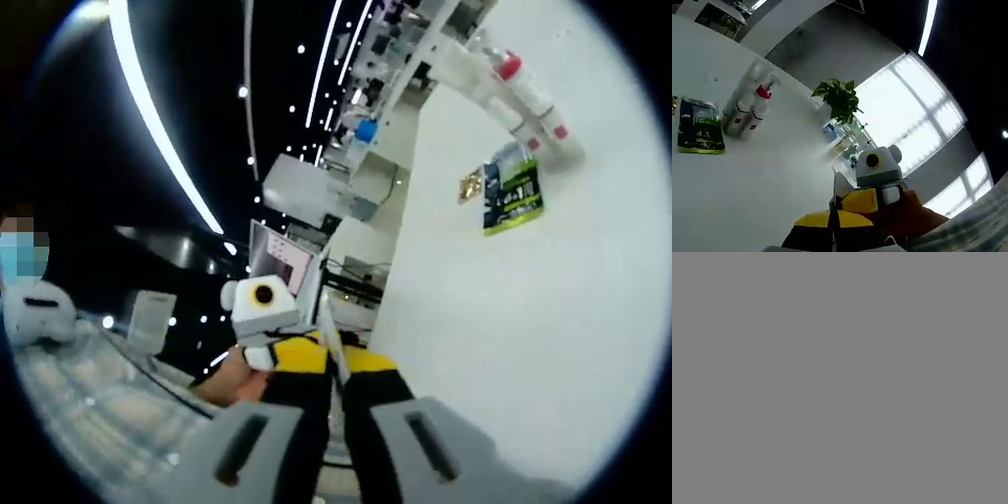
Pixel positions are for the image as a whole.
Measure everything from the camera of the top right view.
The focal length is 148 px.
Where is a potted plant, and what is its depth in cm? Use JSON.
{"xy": [839, 99], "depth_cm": 103.2}
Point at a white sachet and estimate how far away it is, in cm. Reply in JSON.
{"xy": [837, 189], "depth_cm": 13.1}
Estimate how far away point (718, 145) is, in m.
0.247
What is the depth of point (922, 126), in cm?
212.8
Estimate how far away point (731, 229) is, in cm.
17.2
